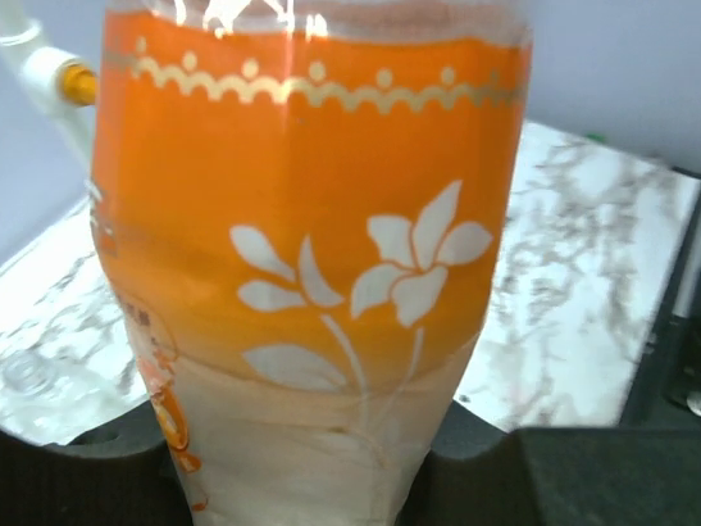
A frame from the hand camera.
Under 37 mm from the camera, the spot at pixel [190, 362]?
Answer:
no
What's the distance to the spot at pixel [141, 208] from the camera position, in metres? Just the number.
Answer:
0.056
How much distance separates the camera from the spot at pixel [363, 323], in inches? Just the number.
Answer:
2.3
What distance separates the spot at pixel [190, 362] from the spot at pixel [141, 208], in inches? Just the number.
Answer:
0.7
